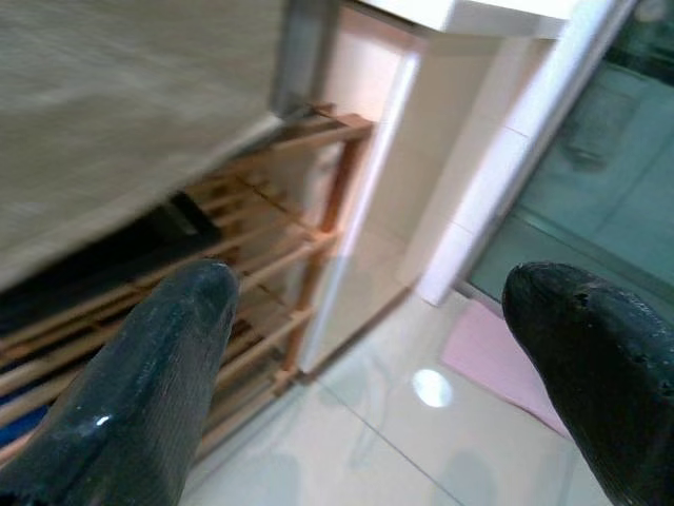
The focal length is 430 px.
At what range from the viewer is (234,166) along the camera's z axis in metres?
0.40

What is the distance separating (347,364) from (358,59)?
0.69 meters

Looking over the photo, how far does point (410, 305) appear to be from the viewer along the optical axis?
120.5cm

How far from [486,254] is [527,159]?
1.158ft

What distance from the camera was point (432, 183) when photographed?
2.695ft

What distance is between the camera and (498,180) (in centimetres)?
98.2

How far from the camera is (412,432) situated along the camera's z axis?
0.92 m

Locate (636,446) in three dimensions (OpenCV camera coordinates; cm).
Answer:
(4.6, 3.0, 6.4)

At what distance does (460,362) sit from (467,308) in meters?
0.21

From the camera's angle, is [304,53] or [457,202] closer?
[304,53]

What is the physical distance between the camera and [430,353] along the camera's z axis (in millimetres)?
1083

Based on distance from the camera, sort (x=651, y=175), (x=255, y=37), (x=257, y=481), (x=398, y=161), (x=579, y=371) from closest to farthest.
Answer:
(x=579, y=371) < (x=255, y=37) < (x=398, y=161) < (x=257, y=481) < (x=651, y=175)

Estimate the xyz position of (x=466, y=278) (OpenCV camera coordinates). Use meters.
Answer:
(0.397, 0.092, 1.300)

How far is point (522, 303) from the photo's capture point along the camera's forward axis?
0.300ft

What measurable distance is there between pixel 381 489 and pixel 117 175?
0.77 meters

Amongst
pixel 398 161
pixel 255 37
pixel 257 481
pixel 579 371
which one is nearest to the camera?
pixel 579 371

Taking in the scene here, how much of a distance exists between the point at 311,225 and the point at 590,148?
755 mm

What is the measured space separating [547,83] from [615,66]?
7.39 inches

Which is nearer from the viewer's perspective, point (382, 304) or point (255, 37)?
point (255, 37)

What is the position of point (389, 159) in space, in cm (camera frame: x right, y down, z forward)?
(7.5, -12.7, 60.6)

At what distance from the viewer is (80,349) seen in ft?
1.33

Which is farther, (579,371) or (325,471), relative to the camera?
(325,471)

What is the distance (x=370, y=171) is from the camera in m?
0.60
